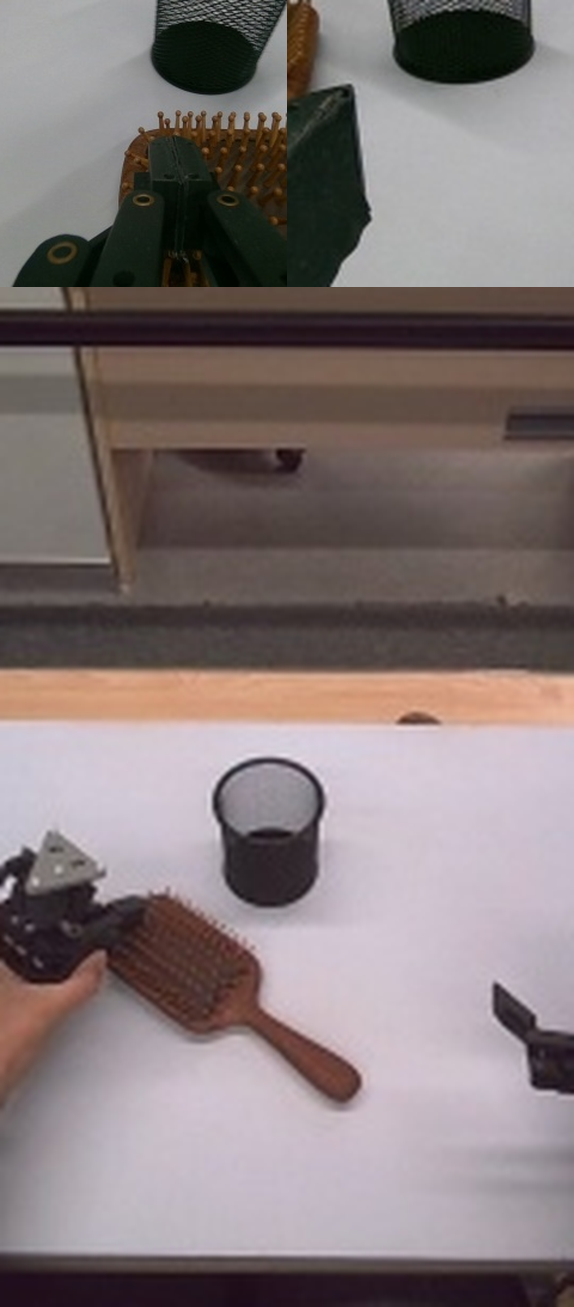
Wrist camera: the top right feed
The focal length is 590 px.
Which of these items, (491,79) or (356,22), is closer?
(491,79)

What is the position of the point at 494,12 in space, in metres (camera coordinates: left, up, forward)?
(-0.033, 0.068, 0.302)

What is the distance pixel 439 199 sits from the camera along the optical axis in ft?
0.823

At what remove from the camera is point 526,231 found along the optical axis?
0.754 feet

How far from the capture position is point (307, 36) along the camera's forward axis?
0.330 metres

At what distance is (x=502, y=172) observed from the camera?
0.851ft

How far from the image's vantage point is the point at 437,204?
24.9 centimetres

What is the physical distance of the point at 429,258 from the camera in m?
0.226

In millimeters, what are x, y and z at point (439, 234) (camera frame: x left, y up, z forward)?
(-5, -34, 235)

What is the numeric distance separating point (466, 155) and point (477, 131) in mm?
19

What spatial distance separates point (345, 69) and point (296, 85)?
4.8 centimetres

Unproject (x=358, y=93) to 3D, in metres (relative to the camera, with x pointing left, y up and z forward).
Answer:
(0.036, 0.027, 0.323)

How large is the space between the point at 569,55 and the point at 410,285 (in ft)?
0.585

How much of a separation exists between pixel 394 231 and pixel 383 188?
0.087 feet

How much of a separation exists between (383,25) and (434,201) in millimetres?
172

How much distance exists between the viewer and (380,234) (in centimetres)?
24.0

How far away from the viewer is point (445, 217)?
0.242m

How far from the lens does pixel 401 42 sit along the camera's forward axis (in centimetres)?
32.9

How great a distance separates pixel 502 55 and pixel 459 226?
0.116 metres
